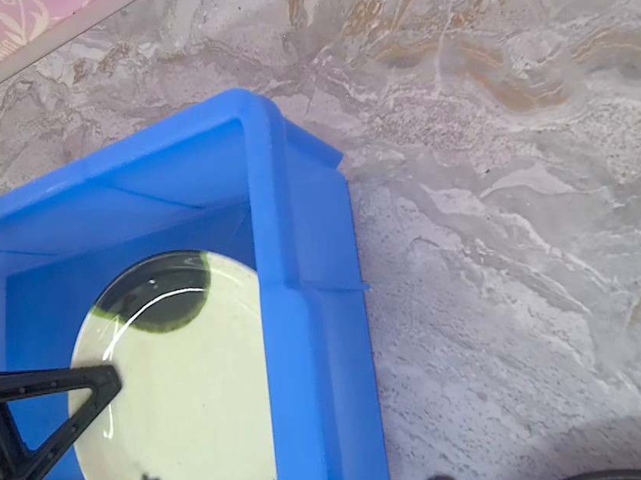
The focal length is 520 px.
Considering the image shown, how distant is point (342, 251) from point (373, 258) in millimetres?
30

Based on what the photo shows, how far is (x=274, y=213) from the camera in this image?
18.7 centimetres

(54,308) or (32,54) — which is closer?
(54,308)

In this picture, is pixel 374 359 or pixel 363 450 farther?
pixel 374 359

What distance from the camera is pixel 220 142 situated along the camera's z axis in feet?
0.731

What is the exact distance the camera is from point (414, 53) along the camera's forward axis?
0.890ft

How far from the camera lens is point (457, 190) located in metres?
0.255

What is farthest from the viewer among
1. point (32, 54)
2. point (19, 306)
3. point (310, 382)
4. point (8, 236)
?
point (32, 54)

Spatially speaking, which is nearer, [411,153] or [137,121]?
[411,153]

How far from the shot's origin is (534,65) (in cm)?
24.2

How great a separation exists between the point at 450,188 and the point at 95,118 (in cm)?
29.2

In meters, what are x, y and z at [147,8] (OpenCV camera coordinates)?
(-0.133, -0.165, 0.381)

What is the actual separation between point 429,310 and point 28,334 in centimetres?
33.0

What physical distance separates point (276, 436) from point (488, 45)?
0.193 m

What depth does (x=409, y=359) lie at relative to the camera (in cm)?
26.1

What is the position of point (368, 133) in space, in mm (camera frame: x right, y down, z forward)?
(25, -54, 281)

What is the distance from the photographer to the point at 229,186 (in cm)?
27.8

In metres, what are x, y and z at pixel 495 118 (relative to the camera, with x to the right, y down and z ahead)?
(0.082, -0.055, 0.249)

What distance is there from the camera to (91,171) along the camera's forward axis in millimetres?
242

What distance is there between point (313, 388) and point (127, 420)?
0.163 meters

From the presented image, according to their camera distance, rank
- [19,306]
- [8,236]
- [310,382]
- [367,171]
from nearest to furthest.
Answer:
[310,382], [367,171], [8,236], [19,306]

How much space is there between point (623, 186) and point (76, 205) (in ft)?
0.869

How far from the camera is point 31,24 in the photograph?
466 millimetres
